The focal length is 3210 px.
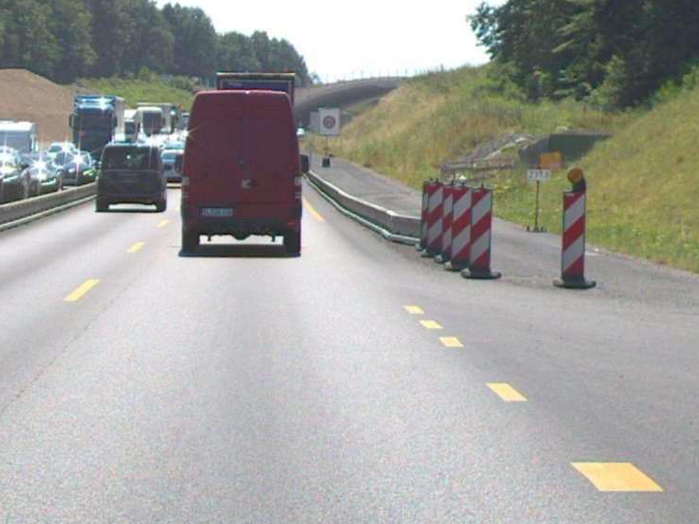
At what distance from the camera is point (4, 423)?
1869cm

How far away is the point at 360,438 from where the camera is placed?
58.9 feet

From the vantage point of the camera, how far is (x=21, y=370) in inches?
917

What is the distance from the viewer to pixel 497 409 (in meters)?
20.0

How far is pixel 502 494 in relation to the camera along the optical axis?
49.0 feet

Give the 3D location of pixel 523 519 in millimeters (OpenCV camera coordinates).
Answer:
(752, 1109, 13967)

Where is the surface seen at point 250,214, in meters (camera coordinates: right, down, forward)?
(-1.57, -0.74, 50.79)

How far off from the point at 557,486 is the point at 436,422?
151 inches

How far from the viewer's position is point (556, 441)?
1789 centimetres

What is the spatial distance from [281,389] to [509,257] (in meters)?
21.6

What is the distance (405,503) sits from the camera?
14548 millimetres

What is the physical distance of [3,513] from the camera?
14.1m

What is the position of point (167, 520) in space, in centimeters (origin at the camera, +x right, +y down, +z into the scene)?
(-77, 109, 1368)

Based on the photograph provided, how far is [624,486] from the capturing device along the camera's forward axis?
1537cm
